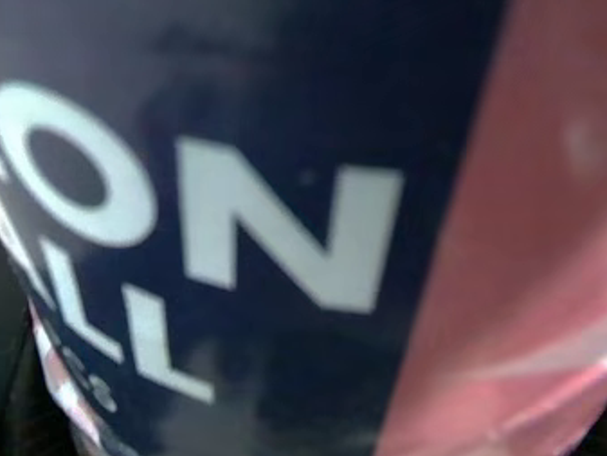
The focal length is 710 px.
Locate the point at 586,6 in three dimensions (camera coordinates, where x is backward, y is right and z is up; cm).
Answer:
(-4.2, 1.7, 1.3)

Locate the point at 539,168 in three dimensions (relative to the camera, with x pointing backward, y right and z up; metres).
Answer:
(-0.048, 0.016, 0.004)

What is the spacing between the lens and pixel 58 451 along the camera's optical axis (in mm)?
70

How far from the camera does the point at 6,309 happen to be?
66mm

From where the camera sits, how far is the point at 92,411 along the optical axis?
0.204 ft

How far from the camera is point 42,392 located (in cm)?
6.6

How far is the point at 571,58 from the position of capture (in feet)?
0.144

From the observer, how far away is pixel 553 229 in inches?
2.09

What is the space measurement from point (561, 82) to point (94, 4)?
0.029 meters

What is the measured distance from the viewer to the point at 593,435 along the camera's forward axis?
0.232 ft

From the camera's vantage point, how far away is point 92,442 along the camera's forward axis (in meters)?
0.066
